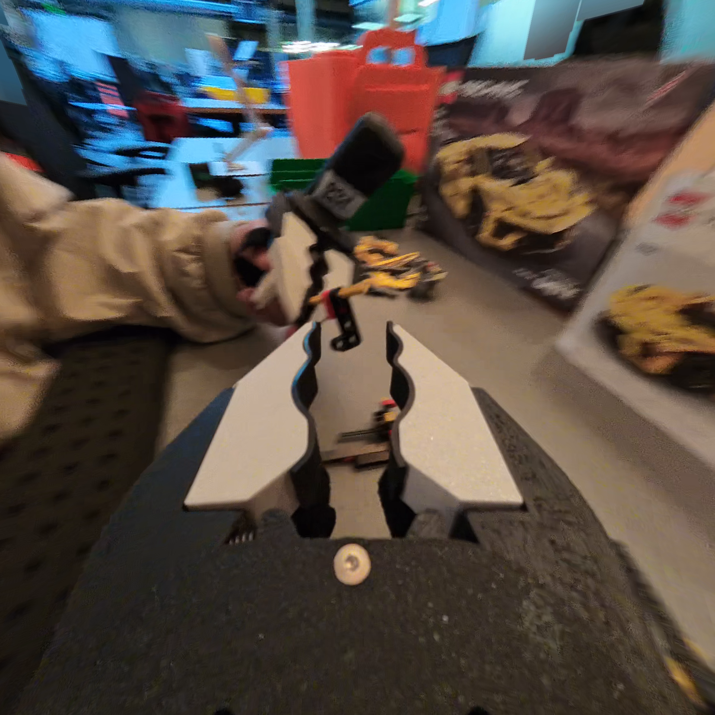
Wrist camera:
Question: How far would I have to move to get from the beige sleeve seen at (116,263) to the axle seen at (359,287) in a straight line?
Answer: 0.307 meters

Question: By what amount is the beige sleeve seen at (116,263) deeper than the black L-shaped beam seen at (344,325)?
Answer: 0.153 meters

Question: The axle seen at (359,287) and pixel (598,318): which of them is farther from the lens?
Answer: pixel (598,318)

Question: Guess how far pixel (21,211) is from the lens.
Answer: 0.274 meters

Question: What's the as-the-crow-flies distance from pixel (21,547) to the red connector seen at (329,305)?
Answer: 0.231 meters

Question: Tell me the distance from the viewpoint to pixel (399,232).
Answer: 0.646 meters

